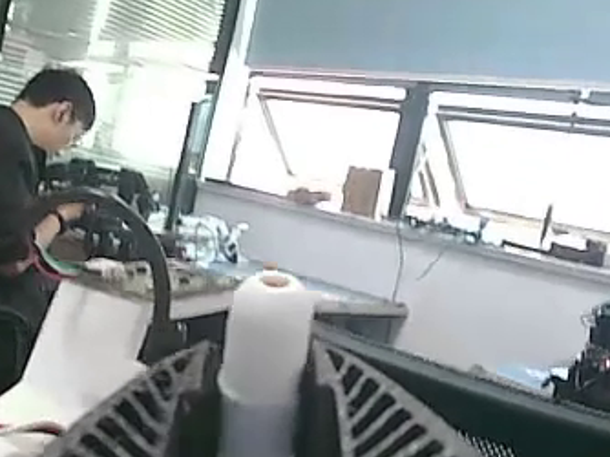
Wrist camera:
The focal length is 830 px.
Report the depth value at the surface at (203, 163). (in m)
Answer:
Depth: 2.834 m.
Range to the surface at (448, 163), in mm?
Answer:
I'd estimate 2219 mm.
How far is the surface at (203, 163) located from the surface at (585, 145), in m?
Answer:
That's roughly 1.322 m.
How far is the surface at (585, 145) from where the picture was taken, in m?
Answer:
I'd say 2.000 m.
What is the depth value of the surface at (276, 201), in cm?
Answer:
263.2 cm, roughly.
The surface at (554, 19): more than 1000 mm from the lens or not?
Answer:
Yep.
